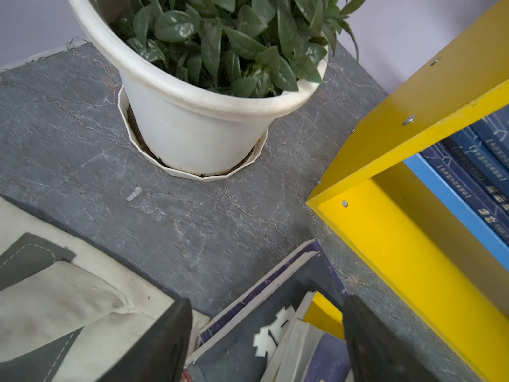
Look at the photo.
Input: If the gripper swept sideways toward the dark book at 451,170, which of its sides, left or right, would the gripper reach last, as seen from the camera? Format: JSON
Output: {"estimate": "right"}
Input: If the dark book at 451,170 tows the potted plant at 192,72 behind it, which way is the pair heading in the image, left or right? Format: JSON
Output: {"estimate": "right"}
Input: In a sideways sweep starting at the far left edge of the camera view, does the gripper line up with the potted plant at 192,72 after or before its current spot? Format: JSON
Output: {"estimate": "before"}
